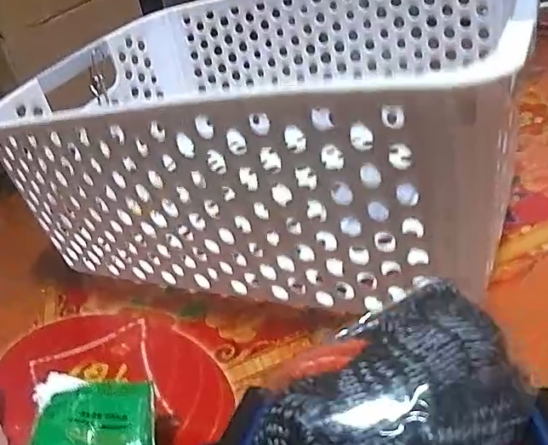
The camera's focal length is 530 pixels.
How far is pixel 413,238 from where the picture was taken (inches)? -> 7.2 inches.
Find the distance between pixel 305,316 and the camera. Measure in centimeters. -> 25.4 centimeters.
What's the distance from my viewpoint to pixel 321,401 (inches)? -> 3.8 inches.
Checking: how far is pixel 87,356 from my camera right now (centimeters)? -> 27.7 centimeters.
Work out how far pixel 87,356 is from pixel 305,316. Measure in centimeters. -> 12.8 centimeters.
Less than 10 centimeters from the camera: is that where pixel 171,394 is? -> No.
